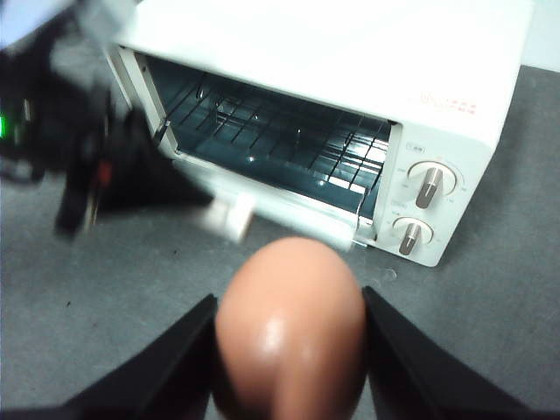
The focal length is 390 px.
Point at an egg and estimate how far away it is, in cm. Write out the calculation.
Location: (290, 317)
Opposite edges: (215, 327), (364, 330)
Size in pixels = √((364 - 215)² + (330 - 327)²) = 149 px
Real size ≈ 3.7 cm
Distance = focal length × real size / size in pixels = 390 × 3.7 / 149 = 9.7 cm
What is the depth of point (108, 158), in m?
0.277
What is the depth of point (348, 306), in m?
0.099
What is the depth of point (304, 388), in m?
0.088
